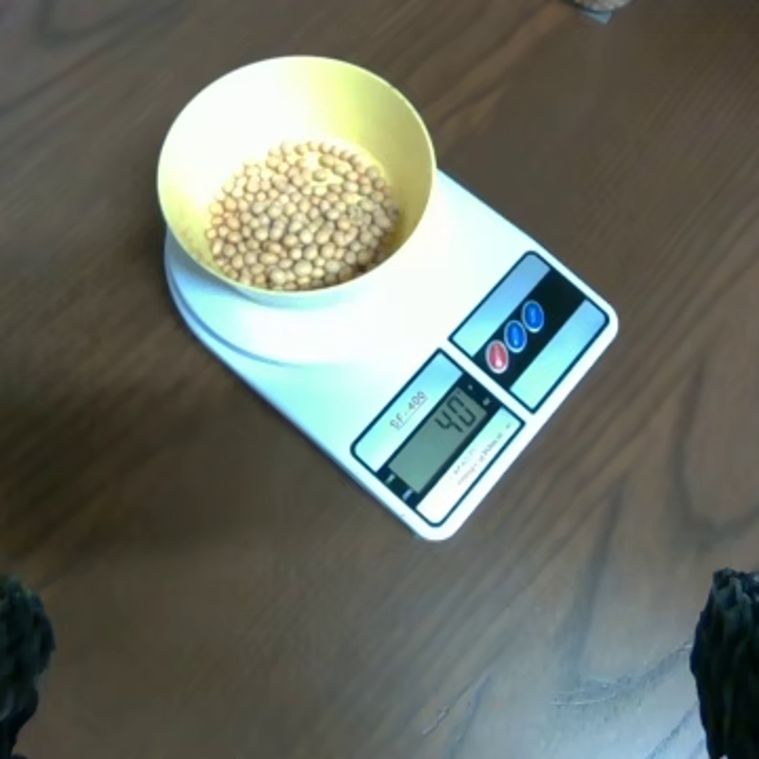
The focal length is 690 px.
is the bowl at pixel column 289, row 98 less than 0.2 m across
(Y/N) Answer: Y
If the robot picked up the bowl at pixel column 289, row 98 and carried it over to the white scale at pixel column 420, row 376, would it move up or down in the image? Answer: down
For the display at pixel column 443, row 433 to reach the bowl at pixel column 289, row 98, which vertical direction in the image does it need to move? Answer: up
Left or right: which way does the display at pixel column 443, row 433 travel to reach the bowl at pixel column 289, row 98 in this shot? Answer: left
